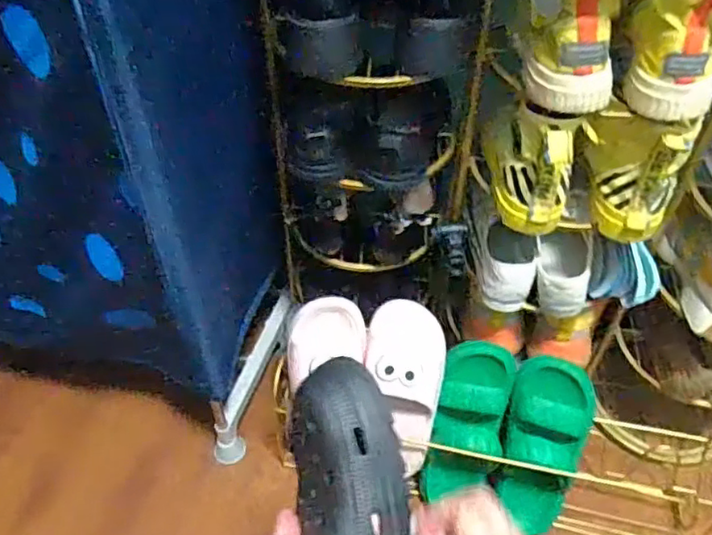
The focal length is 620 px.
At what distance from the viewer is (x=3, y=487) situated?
3.190 ft

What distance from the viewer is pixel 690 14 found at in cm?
53.3

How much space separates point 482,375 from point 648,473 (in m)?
0.349

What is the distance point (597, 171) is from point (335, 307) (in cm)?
38.1

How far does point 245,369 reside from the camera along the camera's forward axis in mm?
988

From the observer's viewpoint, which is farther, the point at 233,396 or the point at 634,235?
the point at 233,396

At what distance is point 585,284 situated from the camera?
0.766 m

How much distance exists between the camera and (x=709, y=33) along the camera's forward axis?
0.544 metres

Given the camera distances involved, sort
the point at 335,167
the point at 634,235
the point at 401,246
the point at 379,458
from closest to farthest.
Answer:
the point at 379,458
the point at 634,235
the point at 335,167
the point at 401,246

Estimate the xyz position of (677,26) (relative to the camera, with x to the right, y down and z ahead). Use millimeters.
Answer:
(284, -212, 542)

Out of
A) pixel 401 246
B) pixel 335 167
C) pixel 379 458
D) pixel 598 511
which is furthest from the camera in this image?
pixel 598 511

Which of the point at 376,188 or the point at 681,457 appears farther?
the point at 681,457

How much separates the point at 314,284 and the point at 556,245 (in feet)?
1.294

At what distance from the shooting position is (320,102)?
2.344 feet

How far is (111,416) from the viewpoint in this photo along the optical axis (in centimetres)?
108.3

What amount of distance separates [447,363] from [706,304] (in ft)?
1.121

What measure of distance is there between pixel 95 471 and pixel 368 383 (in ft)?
2.459

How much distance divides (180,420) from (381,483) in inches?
27.30

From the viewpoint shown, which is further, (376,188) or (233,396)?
(233,396)

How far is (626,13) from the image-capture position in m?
0.600

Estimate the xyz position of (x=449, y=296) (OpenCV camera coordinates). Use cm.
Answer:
(14.6, 4.6, 95.9)

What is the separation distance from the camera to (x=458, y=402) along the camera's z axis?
88.1cm

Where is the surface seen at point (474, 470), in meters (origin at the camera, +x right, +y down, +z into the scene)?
(0.171, 0.292, 0.890)
